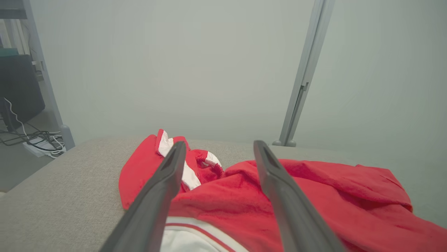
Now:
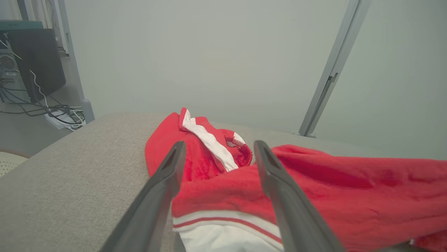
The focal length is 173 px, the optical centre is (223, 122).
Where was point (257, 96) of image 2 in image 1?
[236, 109]
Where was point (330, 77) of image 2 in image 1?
[302, 86]
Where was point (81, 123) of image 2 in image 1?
[61, 149]
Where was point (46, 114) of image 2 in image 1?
[24, 143]
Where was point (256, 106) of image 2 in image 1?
[236, 119]
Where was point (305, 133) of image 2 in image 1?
[286, 141]
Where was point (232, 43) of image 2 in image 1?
[207, 62]
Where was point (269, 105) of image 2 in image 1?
[249, 118]
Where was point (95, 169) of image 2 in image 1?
[69, 203]
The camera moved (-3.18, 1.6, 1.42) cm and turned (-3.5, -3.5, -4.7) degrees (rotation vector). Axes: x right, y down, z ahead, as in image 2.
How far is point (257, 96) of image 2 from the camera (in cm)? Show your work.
Same point in image 1: (236, 109)
Lens distortion: small
Without the rotation = (236, 109) rotated by (3.5, 3.5, 4.7) degrees = (248, 100)
Disparity in x = 248 - 257 = -9 px, too small to triangulate
Depth by eye: about 67.5 cm
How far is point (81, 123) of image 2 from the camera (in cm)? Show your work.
Same point in image 1: (61, 149)
Lens distortion: too large to triangulate
Depth by eye: about 100.6 cm
